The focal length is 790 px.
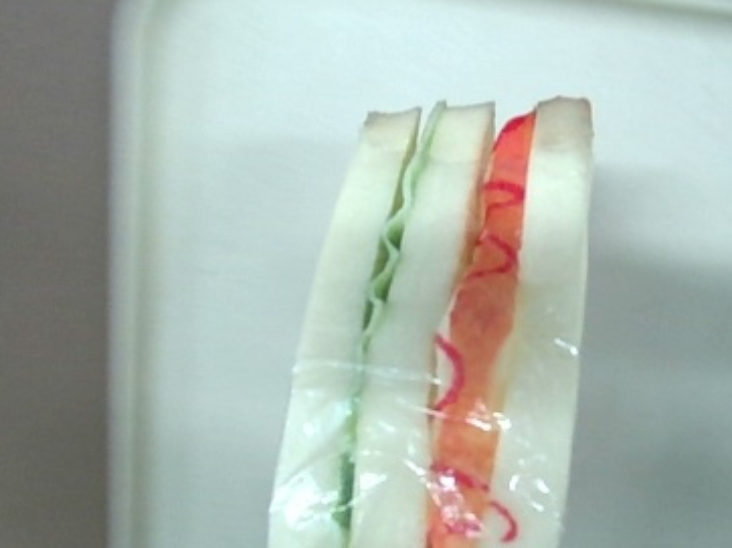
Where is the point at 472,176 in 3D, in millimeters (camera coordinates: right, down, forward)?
(20, -18, 146)

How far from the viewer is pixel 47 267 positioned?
0.28 meters

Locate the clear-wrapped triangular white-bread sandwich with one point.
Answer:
[433, 441]

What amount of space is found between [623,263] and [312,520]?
0.487ft

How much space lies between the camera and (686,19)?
8.49 inches

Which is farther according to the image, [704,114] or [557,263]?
[704,114]

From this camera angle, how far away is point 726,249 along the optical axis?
222 millimetres

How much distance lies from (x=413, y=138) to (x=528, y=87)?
8.4 cm

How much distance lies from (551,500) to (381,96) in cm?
15.5

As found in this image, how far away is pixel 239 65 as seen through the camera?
0.25m

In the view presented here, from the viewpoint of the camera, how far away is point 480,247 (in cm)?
13.5

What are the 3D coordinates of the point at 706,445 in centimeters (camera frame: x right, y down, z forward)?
(10.8, 5.4, 23.3)

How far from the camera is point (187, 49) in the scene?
25.0 centimetres

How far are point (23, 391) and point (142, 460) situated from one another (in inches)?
1.87

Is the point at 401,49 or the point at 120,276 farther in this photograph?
the point at 120,276

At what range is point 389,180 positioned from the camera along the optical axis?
150mm

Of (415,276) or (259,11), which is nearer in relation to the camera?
(415,276)

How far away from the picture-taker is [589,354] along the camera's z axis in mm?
237
